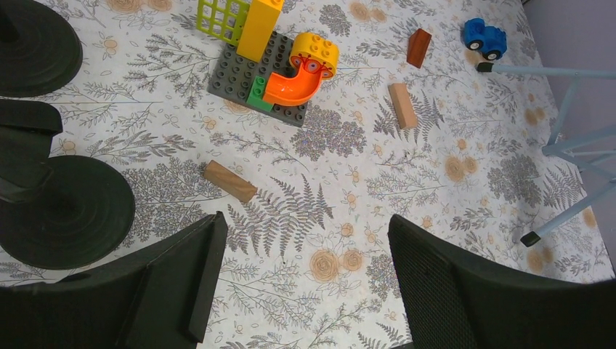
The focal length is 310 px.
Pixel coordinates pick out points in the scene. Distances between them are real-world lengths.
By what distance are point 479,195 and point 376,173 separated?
0.207 meters

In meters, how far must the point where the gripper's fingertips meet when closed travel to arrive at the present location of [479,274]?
0.086

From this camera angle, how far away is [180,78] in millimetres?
381

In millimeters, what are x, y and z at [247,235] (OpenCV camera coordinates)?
(-72, 67, 363)

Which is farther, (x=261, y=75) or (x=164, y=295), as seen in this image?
(x=261, y=75)

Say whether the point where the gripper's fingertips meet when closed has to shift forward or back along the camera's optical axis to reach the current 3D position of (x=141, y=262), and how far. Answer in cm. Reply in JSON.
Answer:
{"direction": "back", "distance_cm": 6.3}

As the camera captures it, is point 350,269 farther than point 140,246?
Yes

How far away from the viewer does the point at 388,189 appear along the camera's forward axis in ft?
1.506

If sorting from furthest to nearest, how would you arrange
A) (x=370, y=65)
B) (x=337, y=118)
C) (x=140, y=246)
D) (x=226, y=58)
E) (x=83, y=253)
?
1. (x=370, y=65)
2. (x=337, y=118)
3. (x=226, y=58)
4. (x=140, y=246)
5. (x=83, y=253)

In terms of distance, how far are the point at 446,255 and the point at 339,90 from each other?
1.348 feet

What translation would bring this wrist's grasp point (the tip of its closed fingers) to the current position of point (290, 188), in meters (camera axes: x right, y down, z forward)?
(-0.022, -0.005, 0.251)

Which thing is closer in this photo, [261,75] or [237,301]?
[237,301]

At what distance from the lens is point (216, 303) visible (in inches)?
13.06

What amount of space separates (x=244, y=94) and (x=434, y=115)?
330 millimetres

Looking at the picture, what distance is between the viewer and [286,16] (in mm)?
471

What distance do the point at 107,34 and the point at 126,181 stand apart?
18.1 centimetres

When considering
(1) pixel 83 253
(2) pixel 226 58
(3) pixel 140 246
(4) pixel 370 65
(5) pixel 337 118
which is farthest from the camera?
(4) pixel 370 65

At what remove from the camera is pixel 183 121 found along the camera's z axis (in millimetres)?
369

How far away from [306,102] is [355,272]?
23.5cm

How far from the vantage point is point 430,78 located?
0.561 meters

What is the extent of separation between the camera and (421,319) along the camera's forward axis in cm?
10.3

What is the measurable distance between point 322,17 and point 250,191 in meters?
0.323

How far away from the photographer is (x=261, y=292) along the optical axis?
353mm

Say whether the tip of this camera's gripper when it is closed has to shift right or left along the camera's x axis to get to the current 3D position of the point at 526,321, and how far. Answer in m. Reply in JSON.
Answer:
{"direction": "right", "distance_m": 0.040}

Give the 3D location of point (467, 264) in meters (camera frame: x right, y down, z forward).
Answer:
(0.043, 0.024, 0.085)

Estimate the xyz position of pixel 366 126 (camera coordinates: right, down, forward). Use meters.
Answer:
(0.086, -0.077, 0.474)

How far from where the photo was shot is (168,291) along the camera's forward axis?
0.090 m
